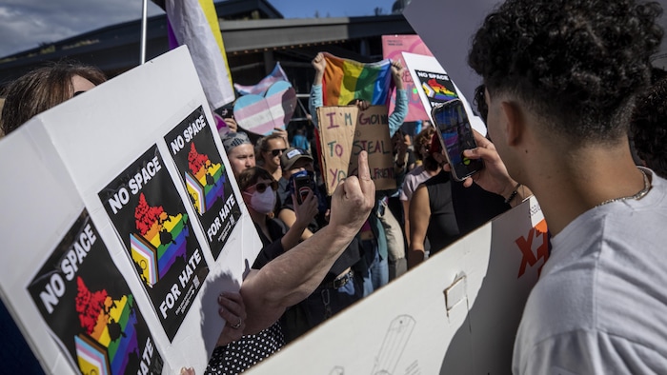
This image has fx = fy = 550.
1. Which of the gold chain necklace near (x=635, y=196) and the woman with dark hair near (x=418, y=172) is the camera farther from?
The woman with dark hair
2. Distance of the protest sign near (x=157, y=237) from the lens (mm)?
1062 mm
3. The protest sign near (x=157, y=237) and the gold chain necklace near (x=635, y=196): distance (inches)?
35.9 in
